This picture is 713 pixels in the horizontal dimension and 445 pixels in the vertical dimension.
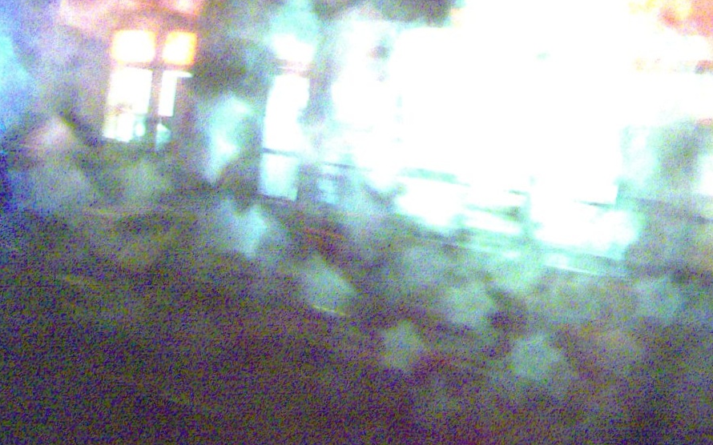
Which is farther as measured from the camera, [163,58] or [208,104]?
[208,104]

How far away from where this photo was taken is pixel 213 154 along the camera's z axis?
53.7 ft

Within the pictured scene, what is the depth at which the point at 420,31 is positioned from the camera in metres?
10.7

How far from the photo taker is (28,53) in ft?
63.0

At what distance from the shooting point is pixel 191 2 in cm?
1651

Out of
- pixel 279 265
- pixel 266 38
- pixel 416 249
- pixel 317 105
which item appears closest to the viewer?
pixel 279 265

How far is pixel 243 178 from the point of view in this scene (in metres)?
15.8

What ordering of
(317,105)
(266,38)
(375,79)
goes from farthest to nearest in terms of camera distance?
1. (266,38)
2. (375,79)
3. (317,105)

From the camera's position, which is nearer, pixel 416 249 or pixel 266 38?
pixel 416 249

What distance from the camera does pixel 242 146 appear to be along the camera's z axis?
15.8 m

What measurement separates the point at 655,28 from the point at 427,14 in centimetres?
324

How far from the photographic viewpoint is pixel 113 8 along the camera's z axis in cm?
1878

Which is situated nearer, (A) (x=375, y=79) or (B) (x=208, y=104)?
(A) (x=375, y=79)

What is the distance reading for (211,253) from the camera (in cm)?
403

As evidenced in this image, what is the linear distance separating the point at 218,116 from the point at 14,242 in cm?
1091

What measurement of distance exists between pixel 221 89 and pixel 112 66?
376 cm

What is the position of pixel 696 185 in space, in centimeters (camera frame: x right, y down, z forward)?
(364, -37, 803)

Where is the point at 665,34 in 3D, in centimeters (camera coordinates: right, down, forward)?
(342, -203, 830)

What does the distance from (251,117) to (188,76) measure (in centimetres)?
193

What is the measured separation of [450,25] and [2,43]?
44.8 ft

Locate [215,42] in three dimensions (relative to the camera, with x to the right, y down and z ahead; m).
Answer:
(-2.69, -3.45, 16.37)

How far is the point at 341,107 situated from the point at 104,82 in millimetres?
7265

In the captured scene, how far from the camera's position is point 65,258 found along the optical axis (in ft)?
18.2
